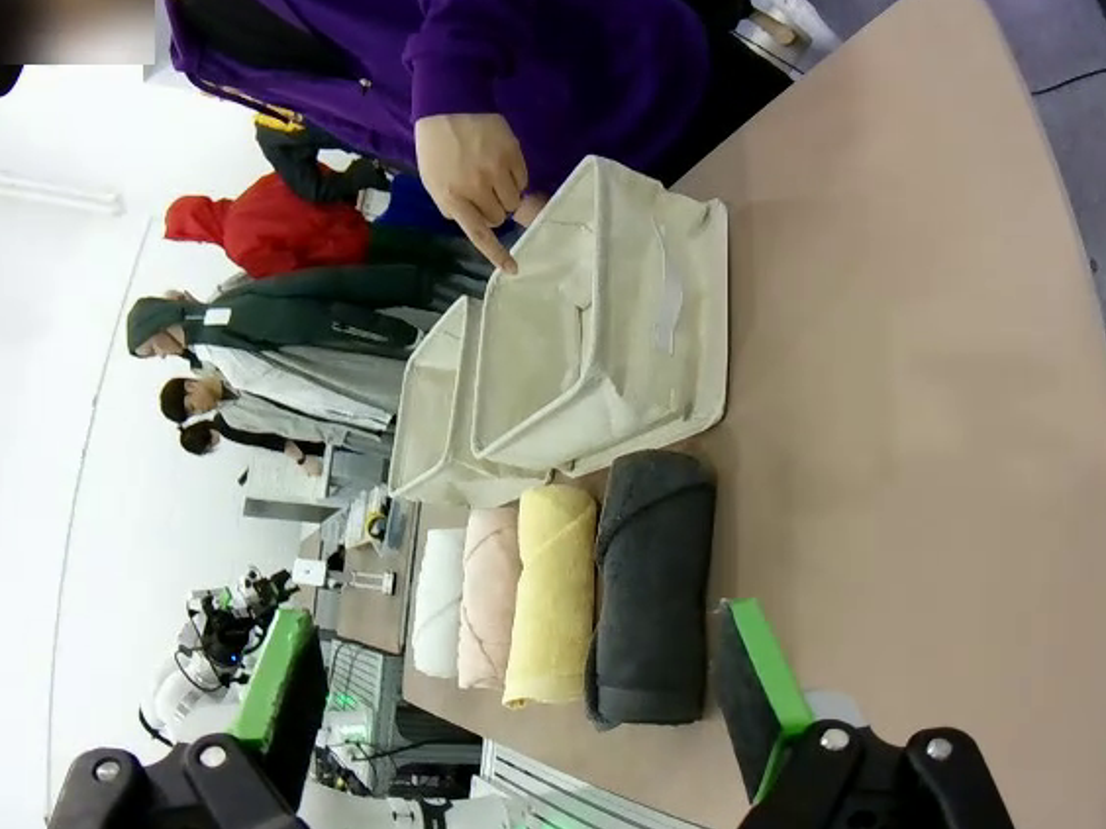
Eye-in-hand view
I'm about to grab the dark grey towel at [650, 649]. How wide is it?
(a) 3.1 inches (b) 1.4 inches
a
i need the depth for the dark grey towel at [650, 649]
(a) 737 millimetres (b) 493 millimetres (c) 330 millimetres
b
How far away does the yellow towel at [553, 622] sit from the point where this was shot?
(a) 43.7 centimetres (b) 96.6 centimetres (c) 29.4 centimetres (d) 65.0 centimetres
d
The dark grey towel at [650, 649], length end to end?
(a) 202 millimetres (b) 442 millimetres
a
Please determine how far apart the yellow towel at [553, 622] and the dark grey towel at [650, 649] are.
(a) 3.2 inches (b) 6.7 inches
b
